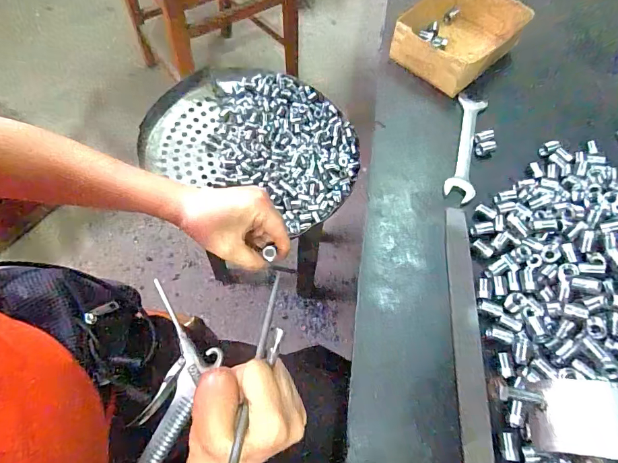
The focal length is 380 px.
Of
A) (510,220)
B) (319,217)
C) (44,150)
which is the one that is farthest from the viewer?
(319,217)

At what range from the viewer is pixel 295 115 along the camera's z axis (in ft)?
2.410

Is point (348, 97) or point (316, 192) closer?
point (316, 192)

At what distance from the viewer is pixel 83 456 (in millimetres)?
343

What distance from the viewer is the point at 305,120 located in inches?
28.90

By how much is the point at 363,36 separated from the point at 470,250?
4.146ft

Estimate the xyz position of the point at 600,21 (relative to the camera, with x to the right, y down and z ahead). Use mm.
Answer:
(564, -406, 732)

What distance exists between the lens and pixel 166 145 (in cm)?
69.2

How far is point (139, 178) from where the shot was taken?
0.350m

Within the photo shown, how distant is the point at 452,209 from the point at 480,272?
0.251 ft

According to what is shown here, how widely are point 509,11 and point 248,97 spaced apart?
0.458m

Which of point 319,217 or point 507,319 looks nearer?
point 507,319

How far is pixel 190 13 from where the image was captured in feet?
3.188

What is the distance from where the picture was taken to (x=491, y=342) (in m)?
0.343

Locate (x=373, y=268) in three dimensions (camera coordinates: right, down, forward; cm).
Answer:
(6.6, 3.7, 38.3)

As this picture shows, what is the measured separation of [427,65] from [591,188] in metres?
0.238

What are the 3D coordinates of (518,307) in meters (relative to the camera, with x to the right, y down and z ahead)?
(0.195, 0.071, 0.353)

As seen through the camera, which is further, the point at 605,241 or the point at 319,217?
the point at 319,217

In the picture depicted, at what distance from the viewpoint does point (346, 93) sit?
1381 millimetres

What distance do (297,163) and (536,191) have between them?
37.9 centimetres

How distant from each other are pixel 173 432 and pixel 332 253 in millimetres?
704

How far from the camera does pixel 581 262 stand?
0.354 meters

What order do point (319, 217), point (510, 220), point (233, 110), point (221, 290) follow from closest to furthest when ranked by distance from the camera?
1. point (510, 220)
2. point (319, 217)
3. point (233, 110)
4. point (221, 290)
